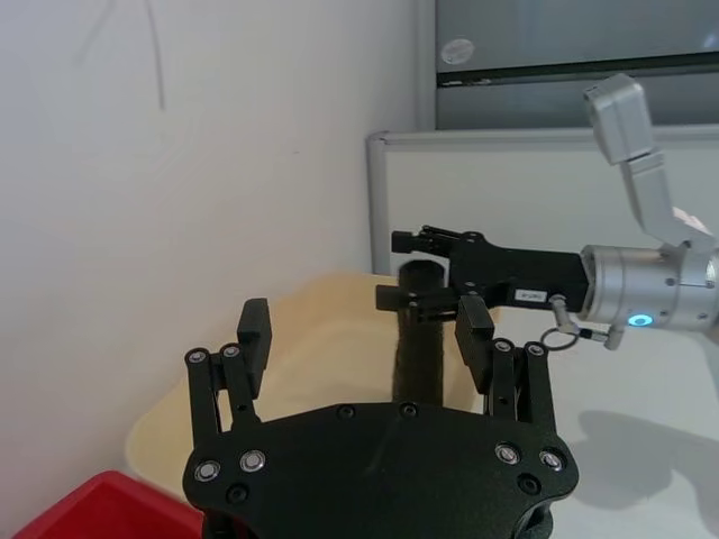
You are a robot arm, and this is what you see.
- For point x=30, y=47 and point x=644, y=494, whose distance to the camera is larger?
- point x=644, y=494
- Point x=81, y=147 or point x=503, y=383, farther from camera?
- point x=81, y=147
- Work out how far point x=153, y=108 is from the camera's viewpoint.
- 15.6 in
